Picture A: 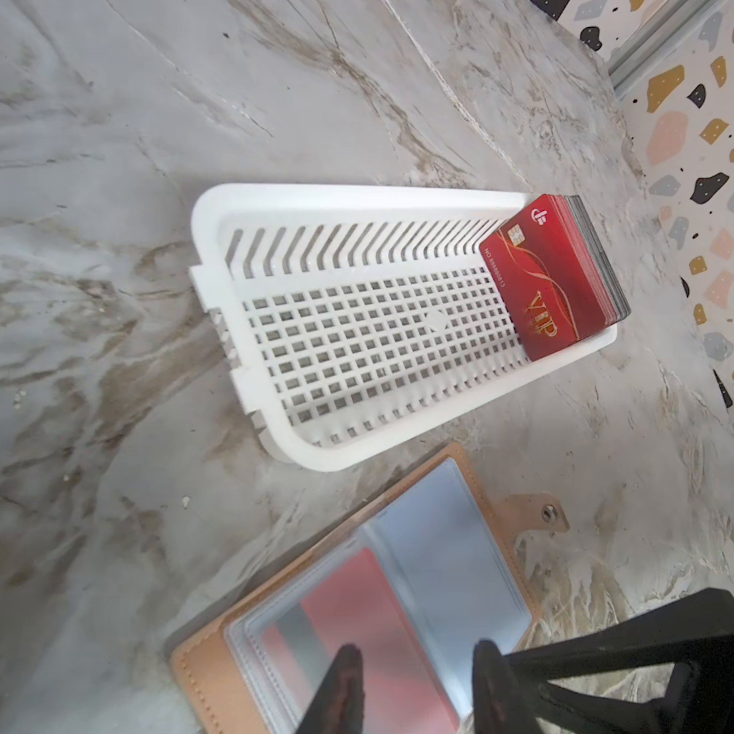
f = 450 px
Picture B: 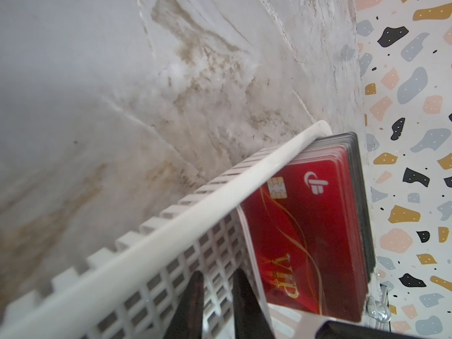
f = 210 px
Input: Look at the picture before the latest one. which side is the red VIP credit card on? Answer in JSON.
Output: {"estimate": "right"}
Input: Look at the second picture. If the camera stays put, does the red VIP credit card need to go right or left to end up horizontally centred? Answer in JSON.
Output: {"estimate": "left"}
